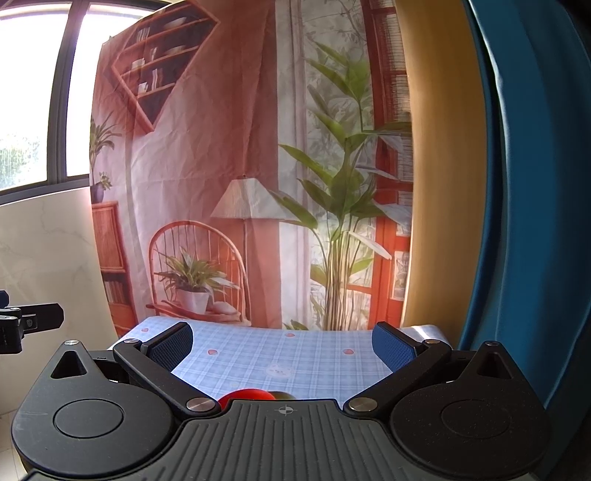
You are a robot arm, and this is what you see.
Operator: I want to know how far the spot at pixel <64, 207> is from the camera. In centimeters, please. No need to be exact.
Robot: Its depth is about 102 cm.
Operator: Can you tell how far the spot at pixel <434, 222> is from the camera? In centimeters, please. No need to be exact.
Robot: About 77 cm from the camera.
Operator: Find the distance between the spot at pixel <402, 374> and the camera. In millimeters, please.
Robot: 69 mm or so.
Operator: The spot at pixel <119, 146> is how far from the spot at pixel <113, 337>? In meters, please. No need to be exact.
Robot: They're about 0.94 m apart.
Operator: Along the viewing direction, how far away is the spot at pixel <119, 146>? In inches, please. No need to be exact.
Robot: Around 36 in.
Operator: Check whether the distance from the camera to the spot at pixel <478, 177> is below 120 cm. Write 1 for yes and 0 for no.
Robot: 1
